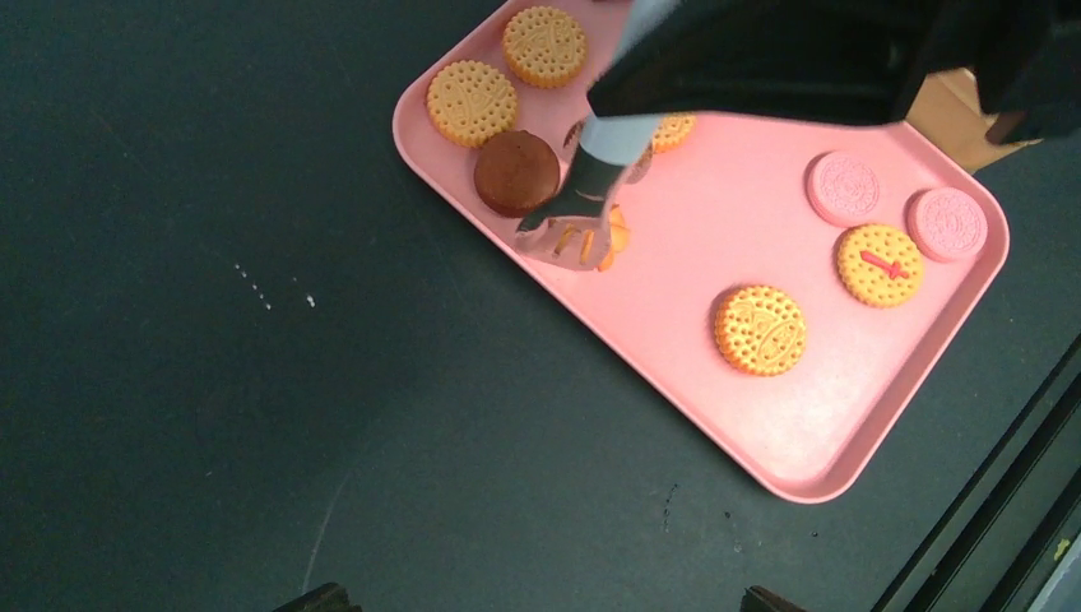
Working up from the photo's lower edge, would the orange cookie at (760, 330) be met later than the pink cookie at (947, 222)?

no

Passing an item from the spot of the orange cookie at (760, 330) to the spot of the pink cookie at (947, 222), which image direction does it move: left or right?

right

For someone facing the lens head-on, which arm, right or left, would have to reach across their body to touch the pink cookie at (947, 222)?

right

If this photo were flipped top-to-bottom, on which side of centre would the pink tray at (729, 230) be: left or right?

right

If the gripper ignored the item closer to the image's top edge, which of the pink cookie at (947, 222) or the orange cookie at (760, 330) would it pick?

the orange cookie

